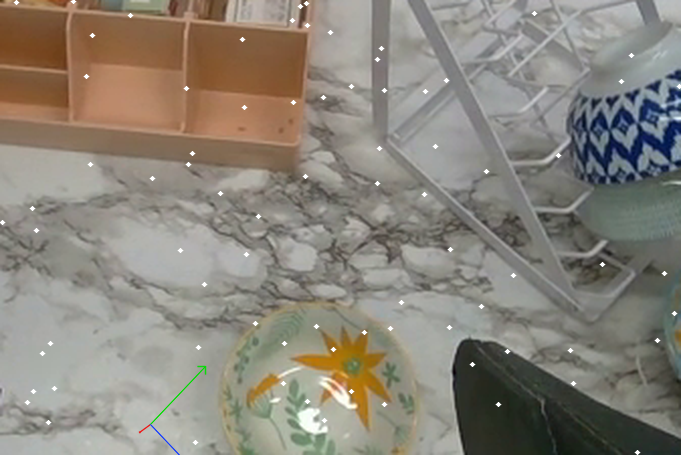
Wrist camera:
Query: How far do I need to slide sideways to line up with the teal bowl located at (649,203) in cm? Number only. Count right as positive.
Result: +23.3
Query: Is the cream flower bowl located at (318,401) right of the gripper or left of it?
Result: right
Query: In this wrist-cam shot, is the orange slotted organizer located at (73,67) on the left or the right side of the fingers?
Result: left
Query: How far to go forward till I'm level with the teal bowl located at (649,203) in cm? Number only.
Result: 23.2
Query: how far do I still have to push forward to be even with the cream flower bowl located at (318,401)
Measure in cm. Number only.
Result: 18.3
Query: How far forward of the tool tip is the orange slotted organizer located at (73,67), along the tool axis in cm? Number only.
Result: 37.4
